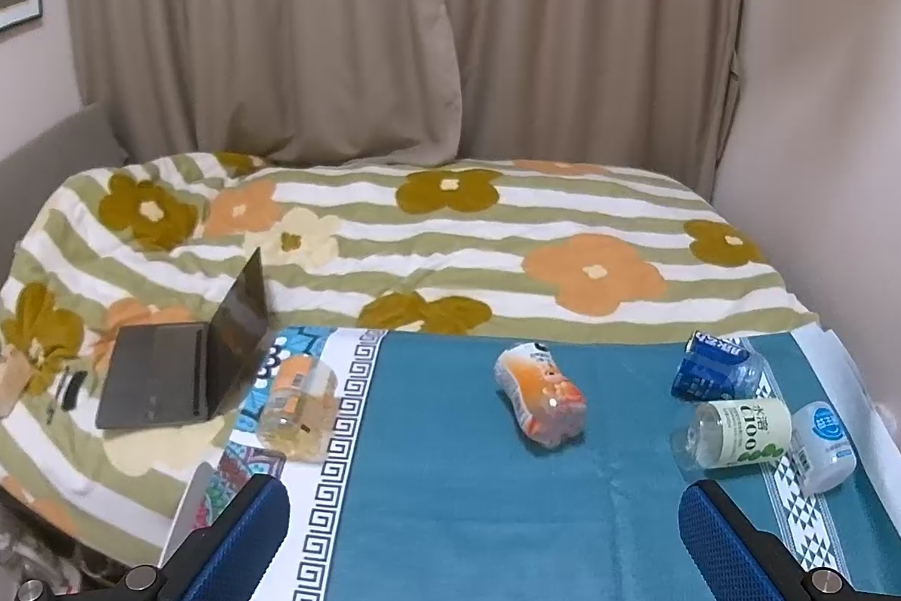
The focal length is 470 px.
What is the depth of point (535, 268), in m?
0.931
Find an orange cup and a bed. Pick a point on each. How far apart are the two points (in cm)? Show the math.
Orange cup: pixel (541, 396), depth: about 38.7 cm
Bed: pixel (453, 248), depth: about 97.3 cm
Difference across the image: about 27.9 cm
Depth difference = 97.3 - 38.7 = 58.6 cm
Total distance = sqrt(difference across the image^2 + depth difference^2) = sqrt(27.9^2 + 58.6^2) = 64.9 cm
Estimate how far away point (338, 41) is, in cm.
109.4
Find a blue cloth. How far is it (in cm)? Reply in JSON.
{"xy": [490, 565], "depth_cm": 33.0}
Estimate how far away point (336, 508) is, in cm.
35.8
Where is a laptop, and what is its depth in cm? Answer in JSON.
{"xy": [189, 368], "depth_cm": 71.3}
